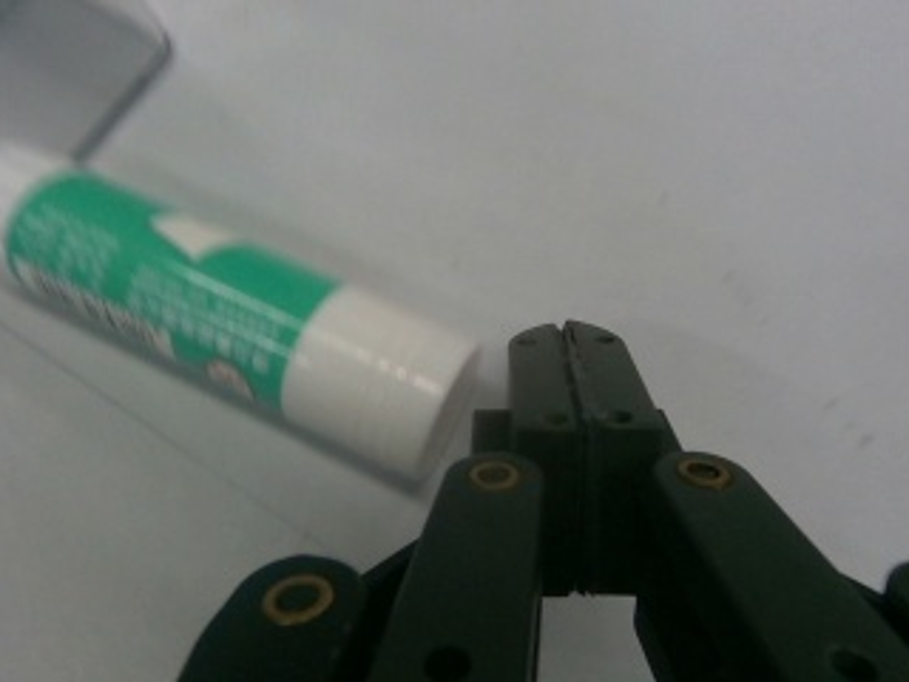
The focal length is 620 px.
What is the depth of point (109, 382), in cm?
12.2
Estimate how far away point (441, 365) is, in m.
0.109
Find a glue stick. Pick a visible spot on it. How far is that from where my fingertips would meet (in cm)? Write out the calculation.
Where the fingertips would meet: at (553, 376), depth ≈ 11.2 cm
Glue stick: at (308, 345), depth ≈ 10.8 cm
Ahead = object depth - fingertip depth = 10.8 - 11.2 = -0.4 cm
Right of the fingertips ≈ -4.3 cm
Down from the fingertips ≈ -0.6 cm
Total distance = √(ahead² + right² + down²) = √((-0.4)² + (-4.3)² + (-0.6)²) = 4.4 cm
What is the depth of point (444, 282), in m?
0.128
